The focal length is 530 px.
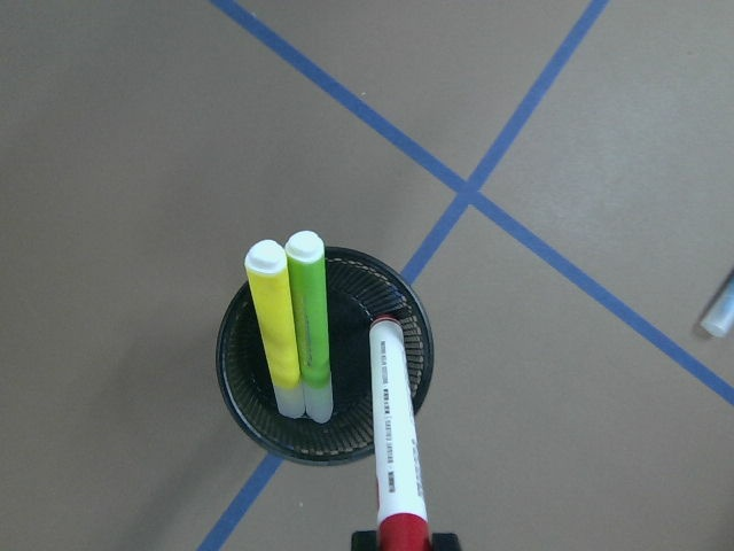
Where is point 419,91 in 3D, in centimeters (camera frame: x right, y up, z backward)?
(3.6, 12.7, -36.3)

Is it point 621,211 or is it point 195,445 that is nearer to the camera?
point 195,445

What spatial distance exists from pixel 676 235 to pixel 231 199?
312 millimetres

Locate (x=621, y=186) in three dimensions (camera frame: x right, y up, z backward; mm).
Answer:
(181, 65, -380)

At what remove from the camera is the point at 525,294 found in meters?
0.359

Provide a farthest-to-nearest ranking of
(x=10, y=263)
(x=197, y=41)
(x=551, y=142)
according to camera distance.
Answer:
1. (x=551, y=142)
2. (x=197, y=41)
3. (x=10, y=263)

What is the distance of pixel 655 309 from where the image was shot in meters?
0.373

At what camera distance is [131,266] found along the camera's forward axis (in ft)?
1.066

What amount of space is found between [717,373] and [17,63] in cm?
50.8

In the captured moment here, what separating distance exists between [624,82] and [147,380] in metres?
0.388

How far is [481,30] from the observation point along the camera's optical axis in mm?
376

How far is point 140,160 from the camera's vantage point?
33.2cm

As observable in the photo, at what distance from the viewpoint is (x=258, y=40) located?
1.152ft

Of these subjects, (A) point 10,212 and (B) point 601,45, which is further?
(B) point 601,45

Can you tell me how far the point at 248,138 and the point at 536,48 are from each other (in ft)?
0.704

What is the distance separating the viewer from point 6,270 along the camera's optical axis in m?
0.314

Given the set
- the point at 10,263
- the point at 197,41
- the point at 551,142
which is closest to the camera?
the point at 10,263

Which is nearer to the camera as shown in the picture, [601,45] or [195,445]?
[195,445]

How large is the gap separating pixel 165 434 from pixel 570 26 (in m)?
0.392

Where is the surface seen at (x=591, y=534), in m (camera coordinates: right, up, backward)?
(0.147, -0.168, -0.347)

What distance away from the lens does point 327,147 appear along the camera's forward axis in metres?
0.352

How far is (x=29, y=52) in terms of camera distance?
329mm

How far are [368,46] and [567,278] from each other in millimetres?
208
